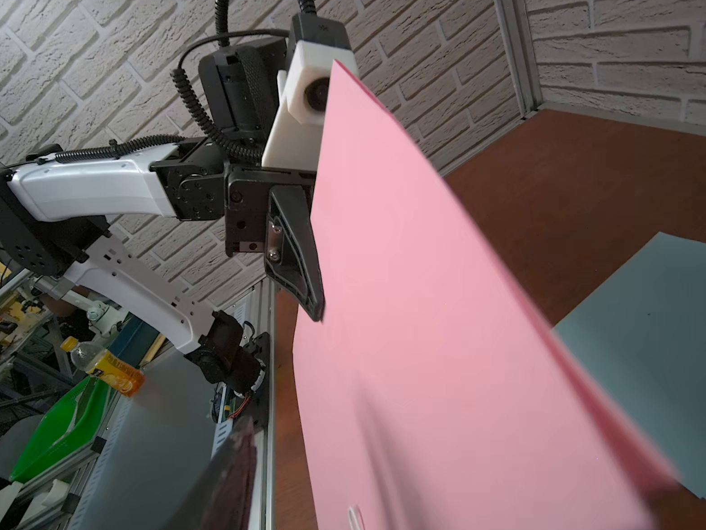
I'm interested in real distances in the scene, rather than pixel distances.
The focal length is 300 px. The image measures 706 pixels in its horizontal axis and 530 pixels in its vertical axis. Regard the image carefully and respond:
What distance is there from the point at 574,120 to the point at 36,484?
135.7 cm

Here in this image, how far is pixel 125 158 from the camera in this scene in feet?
0.881

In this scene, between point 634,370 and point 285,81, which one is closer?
point 285,81

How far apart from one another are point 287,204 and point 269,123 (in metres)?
0.053

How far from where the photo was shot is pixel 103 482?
1.935ft

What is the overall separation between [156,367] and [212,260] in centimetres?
32.7

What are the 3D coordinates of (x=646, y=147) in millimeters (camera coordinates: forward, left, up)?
(460, -412, 154)

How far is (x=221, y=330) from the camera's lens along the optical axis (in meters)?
0.492

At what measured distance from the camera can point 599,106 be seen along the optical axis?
57.8 cm

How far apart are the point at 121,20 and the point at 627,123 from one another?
858 millimetres

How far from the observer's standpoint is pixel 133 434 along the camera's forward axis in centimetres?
64.8

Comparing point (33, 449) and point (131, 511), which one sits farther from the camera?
point (33, 449)

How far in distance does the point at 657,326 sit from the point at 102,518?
33.82 inches

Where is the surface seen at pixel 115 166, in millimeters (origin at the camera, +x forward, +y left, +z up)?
(270, 225, 87)

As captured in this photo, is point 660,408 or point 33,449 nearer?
point 660,408

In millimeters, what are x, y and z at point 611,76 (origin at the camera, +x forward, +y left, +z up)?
(530, -424, 289)

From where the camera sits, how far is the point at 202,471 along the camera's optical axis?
479mm

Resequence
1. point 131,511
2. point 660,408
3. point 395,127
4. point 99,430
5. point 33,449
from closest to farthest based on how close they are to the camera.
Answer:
point 395,127, point 660,408, point 131,511, point 99,430, point 33,449

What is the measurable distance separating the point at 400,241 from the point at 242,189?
0.159 m

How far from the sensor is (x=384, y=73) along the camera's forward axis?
633mm

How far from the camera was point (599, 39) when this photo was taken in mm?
518

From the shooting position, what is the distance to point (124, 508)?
1.683 feet

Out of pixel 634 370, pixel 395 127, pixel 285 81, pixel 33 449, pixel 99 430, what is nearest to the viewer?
pixel 395 127
